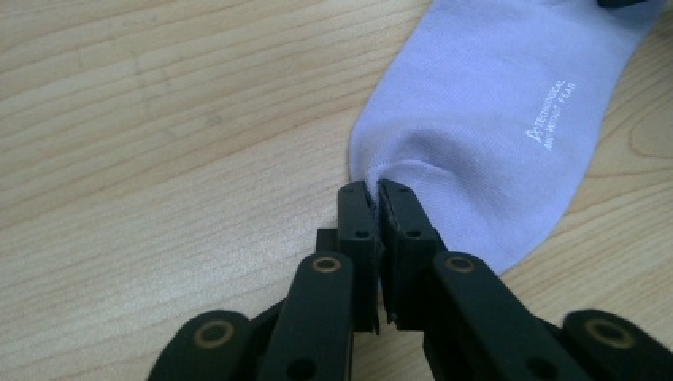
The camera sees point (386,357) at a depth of 10.2 cm.
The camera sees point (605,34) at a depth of 15.0 cm.
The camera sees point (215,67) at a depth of 13.2 cm.
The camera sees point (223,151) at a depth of 12.1 cm.
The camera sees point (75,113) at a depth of 12.1 cm.
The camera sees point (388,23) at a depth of 14.7 cm.
